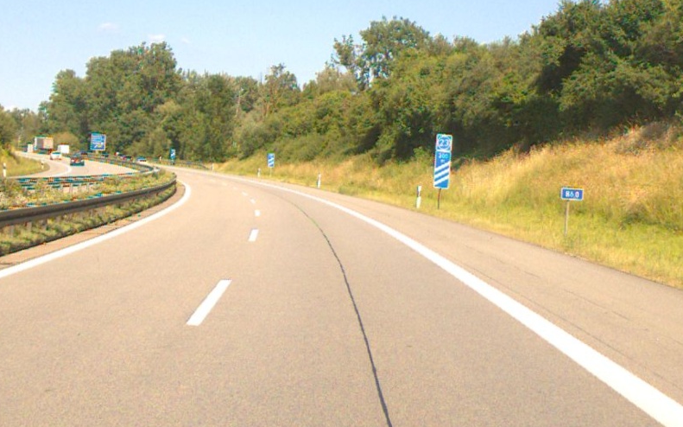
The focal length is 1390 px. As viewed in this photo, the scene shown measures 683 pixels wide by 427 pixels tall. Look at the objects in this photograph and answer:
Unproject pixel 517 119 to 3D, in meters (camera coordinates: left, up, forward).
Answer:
(-9.26, 4.71, 72.97)

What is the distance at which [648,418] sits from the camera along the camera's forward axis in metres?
8.84

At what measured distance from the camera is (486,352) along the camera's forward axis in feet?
39.7

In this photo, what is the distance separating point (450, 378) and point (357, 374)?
2.37 feet

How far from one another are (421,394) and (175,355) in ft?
9.90

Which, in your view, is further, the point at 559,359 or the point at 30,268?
the point at 30,268

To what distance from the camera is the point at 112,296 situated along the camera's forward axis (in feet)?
58.8

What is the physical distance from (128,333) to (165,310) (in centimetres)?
221

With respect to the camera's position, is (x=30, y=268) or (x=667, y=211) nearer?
(x=30, y=268)

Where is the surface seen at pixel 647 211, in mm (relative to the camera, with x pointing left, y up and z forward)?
(-8443, 65, 38398)

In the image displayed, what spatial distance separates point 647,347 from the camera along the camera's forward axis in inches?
491

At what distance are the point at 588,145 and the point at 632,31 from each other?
17.2 feet

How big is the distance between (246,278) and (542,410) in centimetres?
1187

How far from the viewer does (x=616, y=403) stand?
945 cm

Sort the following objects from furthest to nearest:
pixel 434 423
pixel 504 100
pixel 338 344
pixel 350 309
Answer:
1. pixel 504 100
2. pixel 350 309
3. pixel 338 344
4. pixel 434 423

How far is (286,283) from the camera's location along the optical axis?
64.6 feet

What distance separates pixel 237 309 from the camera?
16.1 meters

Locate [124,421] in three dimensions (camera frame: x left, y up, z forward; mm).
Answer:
(1385, -1263, 8983)

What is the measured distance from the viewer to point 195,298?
17.4m

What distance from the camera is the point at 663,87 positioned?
52.0 meters

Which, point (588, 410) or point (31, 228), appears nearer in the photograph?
point (588, 410)

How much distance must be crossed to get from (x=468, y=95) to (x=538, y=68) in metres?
4.43

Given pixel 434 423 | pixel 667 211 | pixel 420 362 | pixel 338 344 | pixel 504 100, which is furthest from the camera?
pixel 504 100
